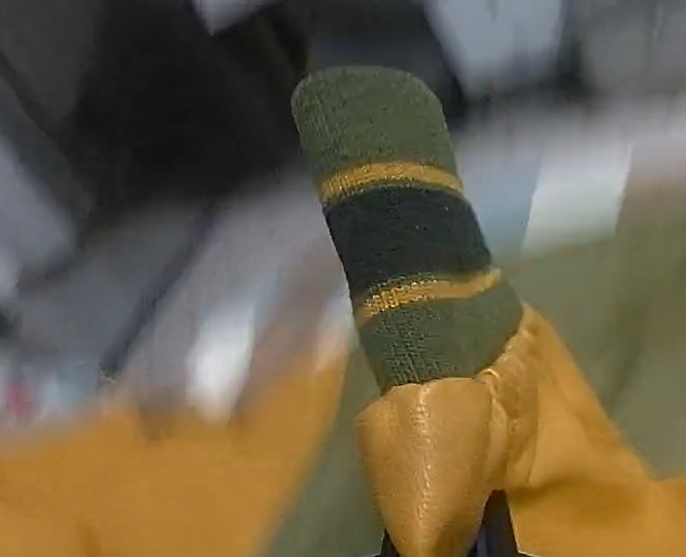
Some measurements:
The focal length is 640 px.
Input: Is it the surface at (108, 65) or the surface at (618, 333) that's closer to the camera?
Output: The surface at (618, 333).
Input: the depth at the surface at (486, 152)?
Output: 1.41 m.
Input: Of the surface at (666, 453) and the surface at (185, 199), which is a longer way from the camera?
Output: The surface at (185, 199).
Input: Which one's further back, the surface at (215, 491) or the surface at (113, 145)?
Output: The surface at (113, 145).
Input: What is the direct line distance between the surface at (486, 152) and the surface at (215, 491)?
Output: 1.23 m.
